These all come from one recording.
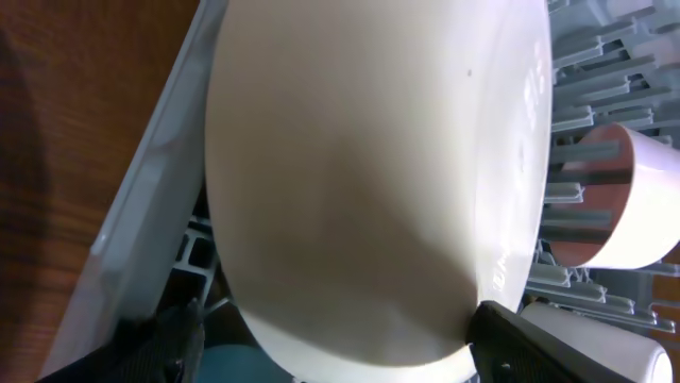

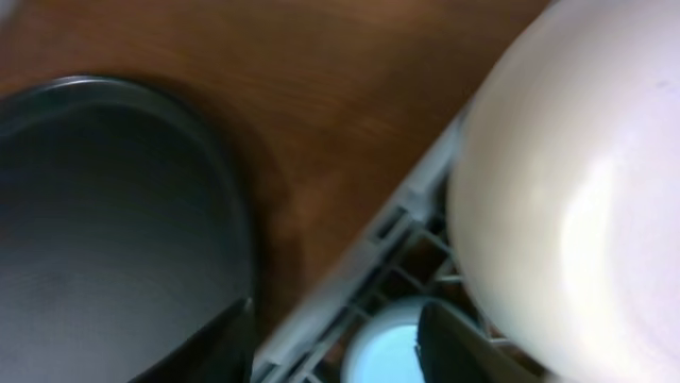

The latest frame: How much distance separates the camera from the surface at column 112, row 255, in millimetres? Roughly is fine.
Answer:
It's about 275 mm away.
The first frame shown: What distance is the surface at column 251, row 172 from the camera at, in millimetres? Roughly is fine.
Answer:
The depth is 81 mm.
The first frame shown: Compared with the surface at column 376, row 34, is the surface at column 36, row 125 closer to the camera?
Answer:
no
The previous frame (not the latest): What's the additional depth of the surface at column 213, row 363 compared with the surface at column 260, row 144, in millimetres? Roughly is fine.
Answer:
That's about 81 mm.
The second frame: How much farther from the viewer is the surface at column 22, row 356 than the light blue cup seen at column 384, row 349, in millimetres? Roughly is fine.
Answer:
It's 67 mm farther away.
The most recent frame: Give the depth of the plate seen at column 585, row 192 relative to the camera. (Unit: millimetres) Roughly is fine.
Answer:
Approximately 115 mm.
